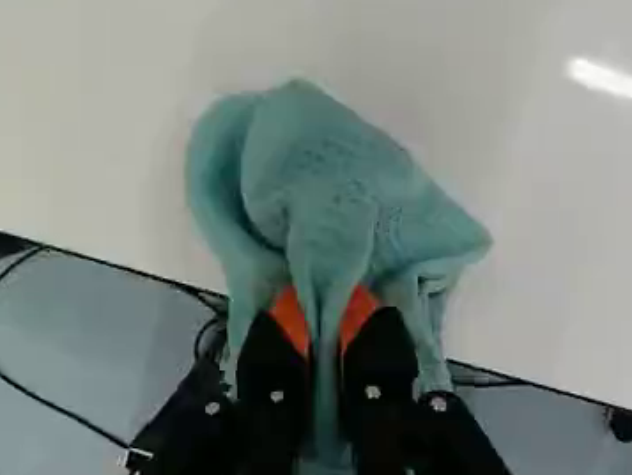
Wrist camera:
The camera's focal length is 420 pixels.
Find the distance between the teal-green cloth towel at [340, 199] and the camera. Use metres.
0.178
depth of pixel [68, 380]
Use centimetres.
103.8
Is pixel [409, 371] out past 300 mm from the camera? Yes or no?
no
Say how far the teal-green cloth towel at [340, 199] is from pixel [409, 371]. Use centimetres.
7.5
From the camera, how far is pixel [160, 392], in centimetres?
104.2
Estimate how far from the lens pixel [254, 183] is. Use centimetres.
18.1
